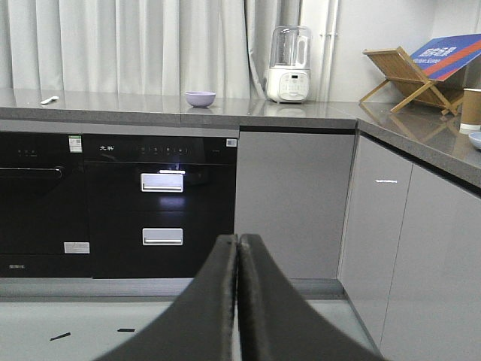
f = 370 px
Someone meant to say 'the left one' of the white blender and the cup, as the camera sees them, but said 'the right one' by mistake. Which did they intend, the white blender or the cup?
the white blender
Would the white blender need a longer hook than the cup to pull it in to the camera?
yes
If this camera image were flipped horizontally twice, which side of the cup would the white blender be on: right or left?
left
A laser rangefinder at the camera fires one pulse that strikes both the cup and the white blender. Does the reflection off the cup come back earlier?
yes
